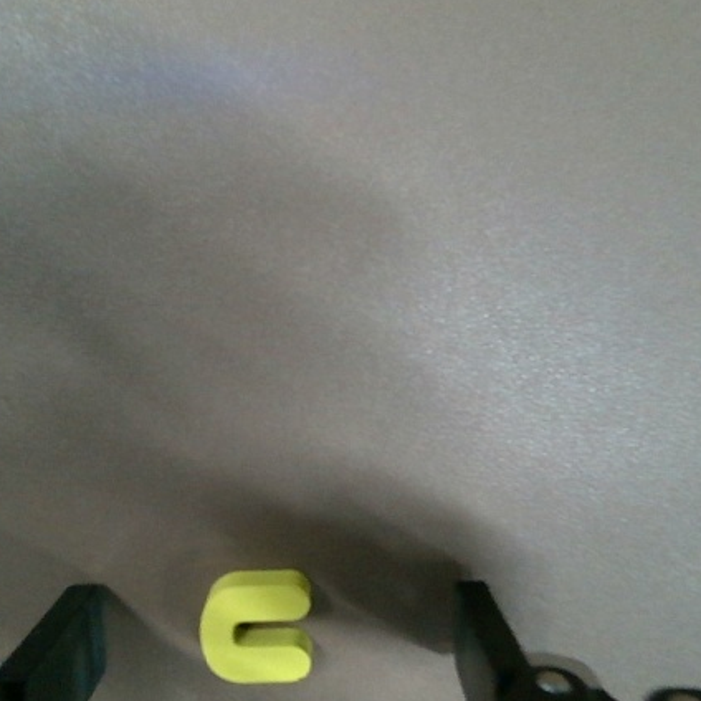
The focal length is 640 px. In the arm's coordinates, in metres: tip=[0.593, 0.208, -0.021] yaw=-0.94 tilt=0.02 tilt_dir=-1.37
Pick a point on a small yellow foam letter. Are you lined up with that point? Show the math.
Small yellow foam letter: pixel (247, 650)
Where the gripper would land: (280, 595)
Gap right in the image ≈ -0.006 m
Gap up in the image ≈ 0.000 m
Image right, in the arm's axes = (cos(yaw), sin(yaw)) = (cos(-0.94), sin(-0.94)) = (0.590, -0.808)
Image up, in the arm's axes = (-sin(yaw), cos(yaw)) = (0.808, 0.590)
Move = gap right × image right + gap up × image up = -0.006 × (0.590, -0.808) + 0.000 × (0.808, 0.590) = (-0.004, 0.005) m
Goal = tip + move = (0.593, 0.208) + (-0.004, 0.005) = (0.589, 0.213) m
Length of the move = √((-0.004)² + 0.005²) = 0.006 m
Lined up (within 0.02 m)? 0.006 < 0.02, so yes
